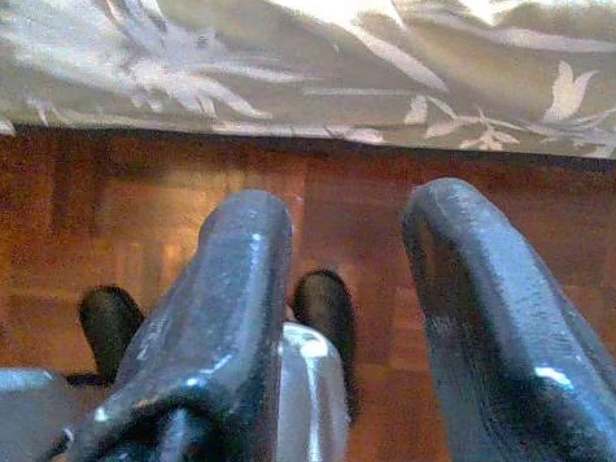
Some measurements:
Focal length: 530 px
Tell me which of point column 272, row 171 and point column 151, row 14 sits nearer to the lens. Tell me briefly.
That's point column 151, row 14.
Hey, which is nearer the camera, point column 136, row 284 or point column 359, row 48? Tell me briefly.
It looks like point column 359, row 48 is nearer.
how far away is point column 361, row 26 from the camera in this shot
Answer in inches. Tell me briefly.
Maybe 12.6 inches.
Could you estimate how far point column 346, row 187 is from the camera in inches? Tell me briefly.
The camera is 27.0 inches from point column 346, row 187.
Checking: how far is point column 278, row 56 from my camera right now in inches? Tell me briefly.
About 14.4 inches from the camera.
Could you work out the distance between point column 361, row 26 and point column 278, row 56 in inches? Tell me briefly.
I get 2.8 inches.
